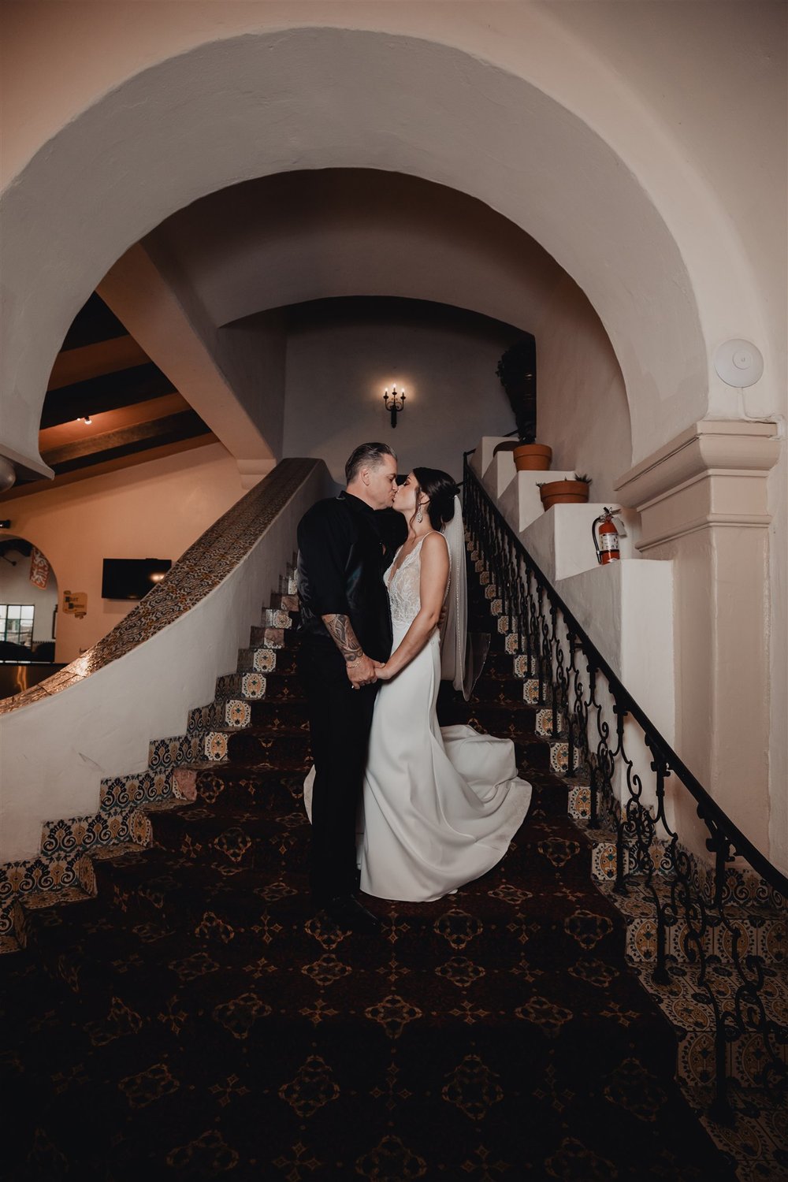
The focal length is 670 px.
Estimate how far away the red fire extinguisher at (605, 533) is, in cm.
372.1
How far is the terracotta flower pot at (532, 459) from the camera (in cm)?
544.1
